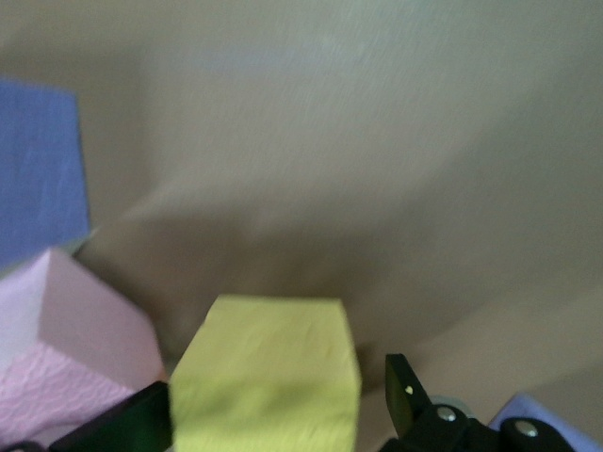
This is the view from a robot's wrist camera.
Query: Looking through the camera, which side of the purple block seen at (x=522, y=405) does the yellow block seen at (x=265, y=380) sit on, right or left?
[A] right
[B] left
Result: [B]
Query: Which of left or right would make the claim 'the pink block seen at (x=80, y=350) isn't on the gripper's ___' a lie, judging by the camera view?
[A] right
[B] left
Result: [B]
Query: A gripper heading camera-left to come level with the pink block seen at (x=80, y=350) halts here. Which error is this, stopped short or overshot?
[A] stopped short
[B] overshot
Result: [A]
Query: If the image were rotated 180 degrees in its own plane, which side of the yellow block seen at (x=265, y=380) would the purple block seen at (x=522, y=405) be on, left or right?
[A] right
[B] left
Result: [B]
